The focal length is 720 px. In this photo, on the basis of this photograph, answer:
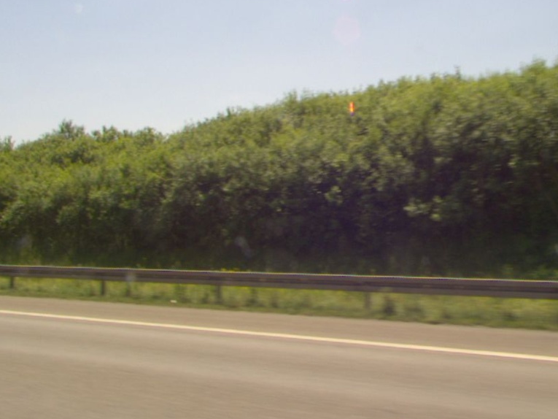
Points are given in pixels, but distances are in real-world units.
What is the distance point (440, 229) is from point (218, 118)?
627 inches

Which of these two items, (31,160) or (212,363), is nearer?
(212,363)

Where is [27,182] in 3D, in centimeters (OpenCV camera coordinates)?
(-1202, -120, 3606)

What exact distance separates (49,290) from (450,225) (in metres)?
13.9

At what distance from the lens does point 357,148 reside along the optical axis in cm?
2557

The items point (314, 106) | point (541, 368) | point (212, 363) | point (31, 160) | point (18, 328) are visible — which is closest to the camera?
point (541, 368)

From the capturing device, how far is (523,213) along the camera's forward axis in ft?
80.0

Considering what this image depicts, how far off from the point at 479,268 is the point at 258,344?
1304cm

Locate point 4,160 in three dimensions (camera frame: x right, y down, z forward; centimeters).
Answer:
(-1670, -284, 4602)

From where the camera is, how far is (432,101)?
26.2m

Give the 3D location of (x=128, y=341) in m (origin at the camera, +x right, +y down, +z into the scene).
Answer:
(-2.20, 1.87, 10.81)

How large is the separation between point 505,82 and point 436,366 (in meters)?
18.0

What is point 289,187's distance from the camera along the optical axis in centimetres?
2725

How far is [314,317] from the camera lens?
13815 millimetres

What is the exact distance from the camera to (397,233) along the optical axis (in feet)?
82.5

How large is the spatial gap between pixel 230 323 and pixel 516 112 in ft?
40.3

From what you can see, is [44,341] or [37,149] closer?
[44,341]

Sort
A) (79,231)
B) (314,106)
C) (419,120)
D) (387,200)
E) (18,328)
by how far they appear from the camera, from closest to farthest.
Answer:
1. (18,328)
2. (419,120)
3. (387,200)
4. (314,106)
5. (79,231)

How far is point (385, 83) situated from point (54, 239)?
17646 mm

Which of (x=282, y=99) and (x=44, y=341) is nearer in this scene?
(x=44, y=341)

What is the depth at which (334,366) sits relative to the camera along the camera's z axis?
27.5 ft

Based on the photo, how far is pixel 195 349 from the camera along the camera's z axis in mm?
9854

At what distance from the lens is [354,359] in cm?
889
